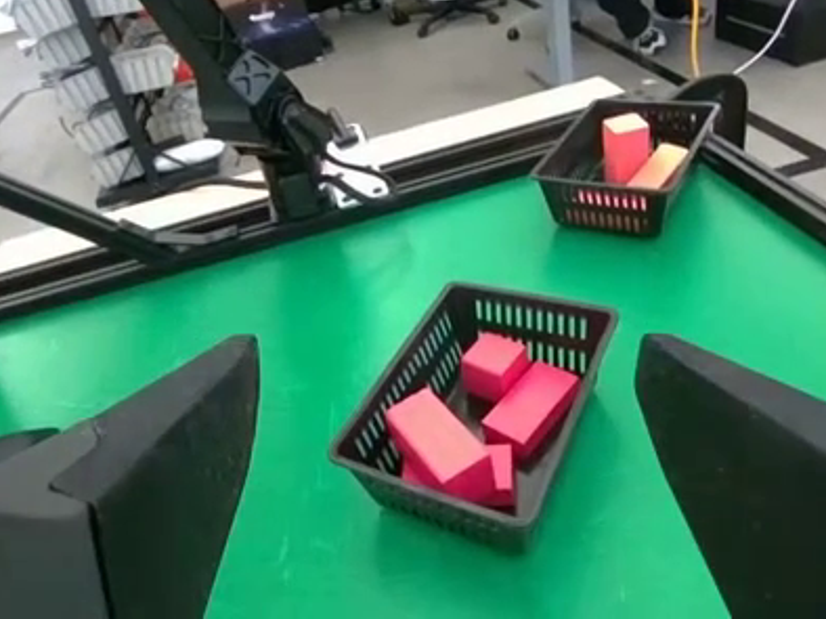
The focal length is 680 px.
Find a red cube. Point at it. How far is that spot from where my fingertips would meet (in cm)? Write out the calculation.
Where the fingertips would meet: pixel (449, 359), depth ≈ 10.9 cm
Red cube: pixel (443, 447), depth ≈ 34.4 cm
Forward = object depth − fingertip depth = 34.4 − 10.9 = 23.5 cm
Right of the fingertips ≈ 2.0 cm
Down from the fingertips ≈ 8.5 cm
Total distance = √(forward² + right² + down²) = √(23.5² + 2.0² + 8.5²) = 25.1 cm
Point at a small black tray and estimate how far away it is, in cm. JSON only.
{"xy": [562, 328], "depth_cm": 41.4}
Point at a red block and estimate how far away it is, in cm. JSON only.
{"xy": [527, 416], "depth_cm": 38.7}
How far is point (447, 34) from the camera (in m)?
3.910
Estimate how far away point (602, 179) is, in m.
0.595
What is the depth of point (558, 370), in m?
0.409
